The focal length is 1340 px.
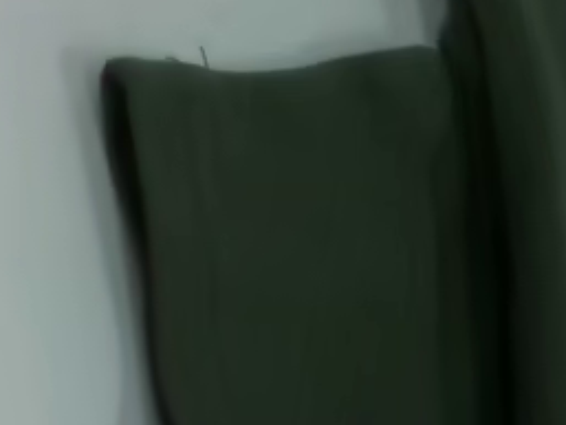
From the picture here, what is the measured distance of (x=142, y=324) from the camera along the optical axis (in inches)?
8.18

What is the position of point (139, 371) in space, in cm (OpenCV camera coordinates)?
(-2.2, 2.4, 20.4)

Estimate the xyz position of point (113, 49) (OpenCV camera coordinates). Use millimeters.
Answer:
(-28, -27, 226)

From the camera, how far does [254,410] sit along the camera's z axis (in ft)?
0.697

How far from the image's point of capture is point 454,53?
0.924ft

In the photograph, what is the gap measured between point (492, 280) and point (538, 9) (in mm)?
72

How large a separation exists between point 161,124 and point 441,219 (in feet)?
0.213

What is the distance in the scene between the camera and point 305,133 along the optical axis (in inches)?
9.67

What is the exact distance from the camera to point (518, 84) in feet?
0.893

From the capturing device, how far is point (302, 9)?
0.262 m

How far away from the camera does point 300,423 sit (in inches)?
8.56

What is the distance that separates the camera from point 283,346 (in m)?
0.222

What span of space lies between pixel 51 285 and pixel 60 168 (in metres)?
0.020

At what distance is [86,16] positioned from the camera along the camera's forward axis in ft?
0.739

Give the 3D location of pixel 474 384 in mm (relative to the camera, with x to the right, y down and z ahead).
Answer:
(35, 32, 247)

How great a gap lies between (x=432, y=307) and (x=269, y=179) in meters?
0.041
